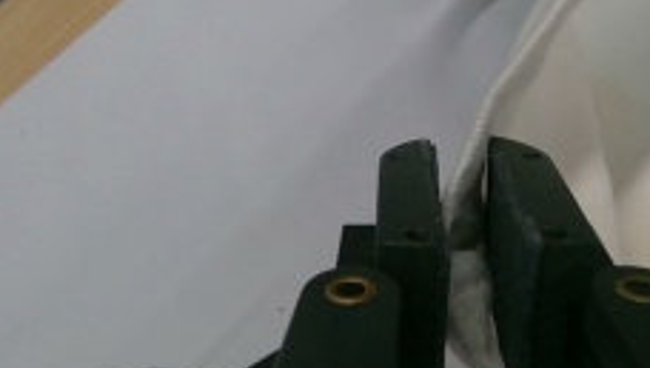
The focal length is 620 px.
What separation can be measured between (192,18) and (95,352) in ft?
0.485

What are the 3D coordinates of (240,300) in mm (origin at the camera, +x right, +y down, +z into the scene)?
(-28, 40, 221)

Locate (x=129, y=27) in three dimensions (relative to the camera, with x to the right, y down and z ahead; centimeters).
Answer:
(-9.0, -7.4, 29.8)

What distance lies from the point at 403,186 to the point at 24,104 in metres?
0.252

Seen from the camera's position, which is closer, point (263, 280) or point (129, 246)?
point (263, 280)

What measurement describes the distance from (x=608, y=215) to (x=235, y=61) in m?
0.173

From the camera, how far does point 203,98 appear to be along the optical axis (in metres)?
0.265

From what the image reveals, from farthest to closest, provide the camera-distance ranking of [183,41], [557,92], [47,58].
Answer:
[47,58] → [183,41] → [557,92]

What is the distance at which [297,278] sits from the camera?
0.217m

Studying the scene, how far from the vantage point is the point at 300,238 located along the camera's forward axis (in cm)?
22.3

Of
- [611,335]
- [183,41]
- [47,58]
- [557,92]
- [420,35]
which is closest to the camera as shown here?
[611,335]

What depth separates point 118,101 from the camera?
0.279m

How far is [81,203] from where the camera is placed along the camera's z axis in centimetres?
26.1

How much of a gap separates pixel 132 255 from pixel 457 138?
12.9 cm

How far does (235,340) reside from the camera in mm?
215

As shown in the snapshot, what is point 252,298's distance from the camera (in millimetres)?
219

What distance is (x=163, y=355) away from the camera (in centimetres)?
22.1

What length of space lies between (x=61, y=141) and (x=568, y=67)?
8.41 inches

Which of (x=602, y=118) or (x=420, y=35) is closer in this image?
(x=602, y=118)

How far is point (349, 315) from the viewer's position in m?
0.069

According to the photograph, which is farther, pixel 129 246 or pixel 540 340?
pixel 129 246

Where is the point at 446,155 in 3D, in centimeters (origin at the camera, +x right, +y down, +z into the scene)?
(4.4, -1.0, 21.8)
